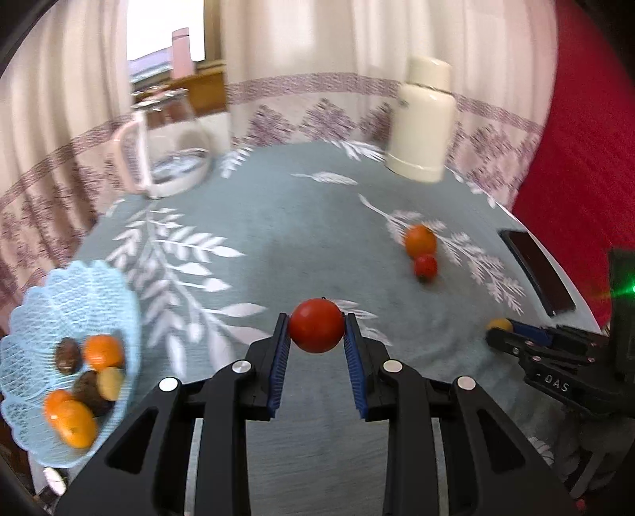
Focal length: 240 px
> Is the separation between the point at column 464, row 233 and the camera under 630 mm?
yes
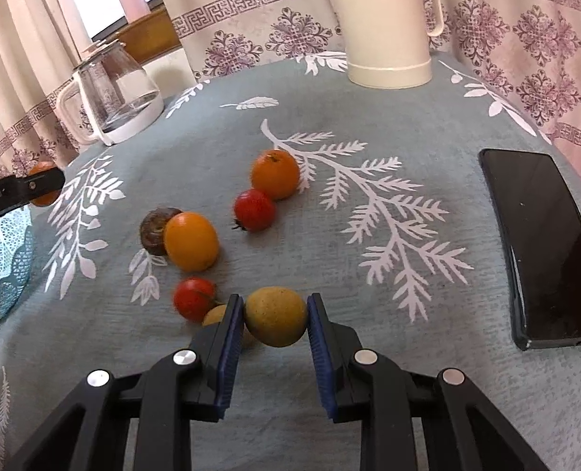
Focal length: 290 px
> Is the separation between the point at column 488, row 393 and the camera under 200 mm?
yes
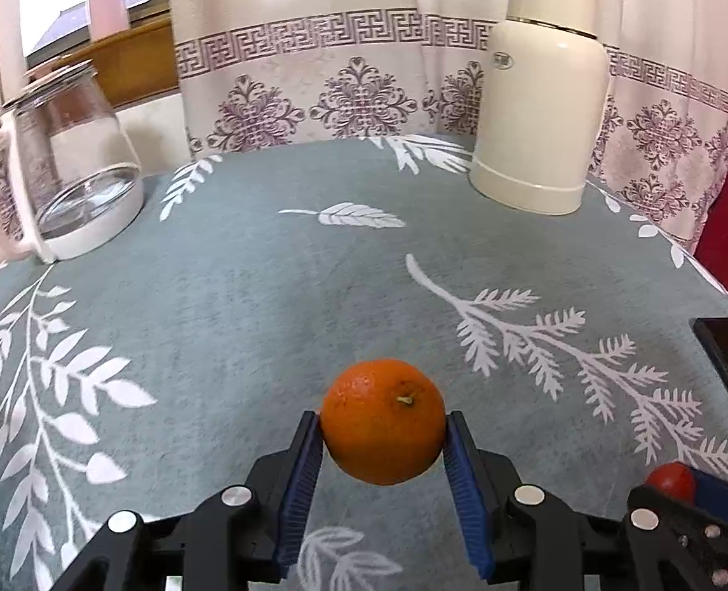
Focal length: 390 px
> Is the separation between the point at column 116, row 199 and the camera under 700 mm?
yes
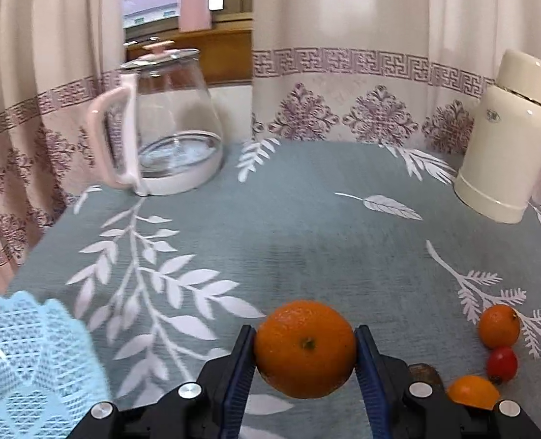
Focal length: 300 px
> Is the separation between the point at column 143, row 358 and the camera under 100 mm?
no
